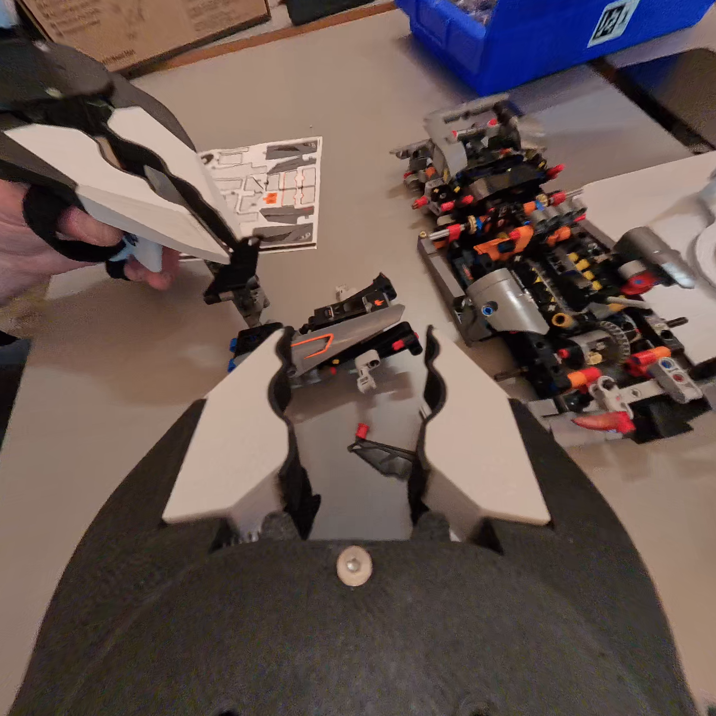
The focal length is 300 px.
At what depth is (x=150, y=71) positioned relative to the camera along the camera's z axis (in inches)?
17.18

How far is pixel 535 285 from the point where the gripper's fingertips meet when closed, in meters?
0.116

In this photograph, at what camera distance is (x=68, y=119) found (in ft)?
0.505

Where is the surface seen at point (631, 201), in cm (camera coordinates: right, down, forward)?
(21.6, -12.4, 23.8)

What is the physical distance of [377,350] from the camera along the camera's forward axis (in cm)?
16.8

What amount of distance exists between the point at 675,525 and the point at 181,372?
310mm

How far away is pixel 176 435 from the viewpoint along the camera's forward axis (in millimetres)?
77

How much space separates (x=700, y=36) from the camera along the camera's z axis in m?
0.324

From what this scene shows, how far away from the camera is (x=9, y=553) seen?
183 millimetres

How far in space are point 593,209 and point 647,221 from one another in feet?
0.123

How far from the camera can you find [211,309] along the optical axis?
0.804 ft

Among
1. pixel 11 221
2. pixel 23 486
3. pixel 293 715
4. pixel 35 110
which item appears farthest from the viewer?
pixel 23 486

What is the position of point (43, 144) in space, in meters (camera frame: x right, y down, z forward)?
(-0.140, -0.095, 0.134)

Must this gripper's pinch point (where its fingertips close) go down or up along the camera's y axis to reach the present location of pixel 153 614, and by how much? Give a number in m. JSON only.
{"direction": "down", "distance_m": 0.052}

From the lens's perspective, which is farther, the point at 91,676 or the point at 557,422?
the point at 557,422

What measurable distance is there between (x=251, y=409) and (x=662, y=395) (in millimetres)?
204

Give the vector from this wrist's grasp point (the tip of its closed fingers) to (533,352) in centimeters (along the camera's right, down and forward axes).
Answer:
(10.2, 1.2, 2.3)

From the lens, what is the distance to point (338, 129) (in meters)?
0.328

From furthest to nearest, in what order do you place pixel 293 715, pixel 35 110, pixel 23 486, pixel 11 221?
1. pixel 23 486
2. pixel 11 221
3. pixel 35 110
4. pixel 293 715

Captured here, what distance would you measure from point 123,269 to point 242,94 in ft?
1.021

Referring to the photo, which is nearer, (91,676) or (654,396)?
(91,676)

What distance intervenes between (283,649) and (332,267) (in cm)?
23.9

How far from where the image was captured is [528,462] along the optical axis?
0.234 ft

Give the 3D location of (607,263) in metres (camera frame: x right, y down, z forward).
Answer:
(0.155, -0.059, 0.187)

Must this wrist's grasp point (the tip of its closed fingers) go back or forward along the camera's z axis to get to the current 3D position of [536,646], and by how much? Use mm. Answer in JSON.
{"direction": "back", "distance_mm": 111}

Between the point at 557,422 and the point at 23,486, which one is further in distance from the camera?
the point at 23,486

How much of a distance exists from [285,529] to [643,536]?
194 mm
